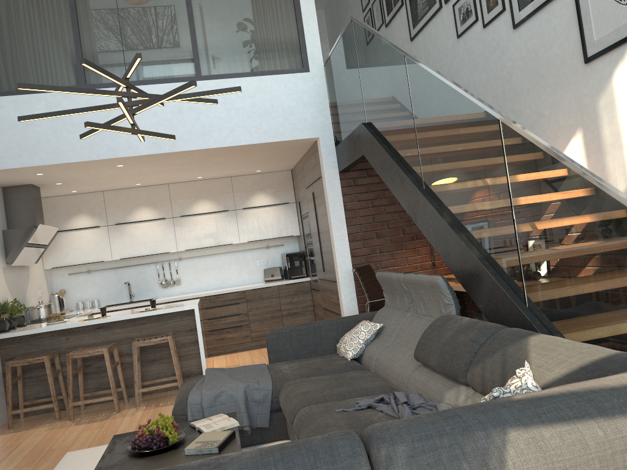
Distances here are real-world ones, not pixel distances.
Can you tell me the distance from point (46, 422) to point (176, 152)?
2816 millimetres

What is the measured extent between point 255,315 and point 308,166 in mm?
2211

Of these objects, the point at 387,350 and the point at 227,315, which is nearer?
the point at 387,350

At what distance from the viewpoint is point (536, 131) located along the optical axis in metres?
4.29

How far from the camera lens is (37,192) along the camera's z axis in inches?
246

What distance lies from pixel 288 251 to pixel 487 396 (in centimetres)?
639

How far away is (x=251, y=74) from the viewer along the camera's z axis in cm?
567

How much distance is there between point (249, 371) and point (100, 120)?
3.04 m

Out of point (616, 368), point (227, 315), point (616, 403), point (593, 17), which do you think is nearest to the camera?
point (616, 403)

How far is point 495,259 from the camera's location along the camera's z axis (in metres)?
2.89

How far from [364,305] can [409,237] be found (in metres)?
0.88

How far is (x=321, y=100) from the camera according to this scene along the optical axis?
18.9ft

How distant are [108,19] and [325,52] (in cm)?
527

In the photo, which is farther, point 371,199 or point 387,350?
point 371,199

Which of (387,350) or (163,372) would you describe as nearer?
(387,350)

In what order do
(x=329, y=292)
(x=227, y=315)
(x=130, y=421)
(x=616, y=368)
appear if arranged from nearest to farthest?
(x=616, y=368) < (x=130, y=421) < (x=329, y=292) < (x=227, y=315)

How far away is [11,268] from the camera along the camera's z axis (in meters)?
6.01

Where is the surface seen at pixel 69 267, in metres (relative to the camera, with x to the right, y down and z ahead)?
(-3.35, 0.44, 7.45)

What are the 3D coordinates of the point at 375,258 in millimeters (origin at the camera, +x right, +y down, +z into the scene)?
(663, 251, 5793)

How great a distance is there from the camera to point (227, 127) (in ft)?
18.3

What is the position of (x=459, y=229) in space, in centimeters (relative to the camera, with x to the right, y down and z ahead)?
(88, -3, 326)

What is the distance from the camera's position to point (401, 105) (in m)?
3.89

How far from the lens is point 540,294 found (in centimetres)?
252
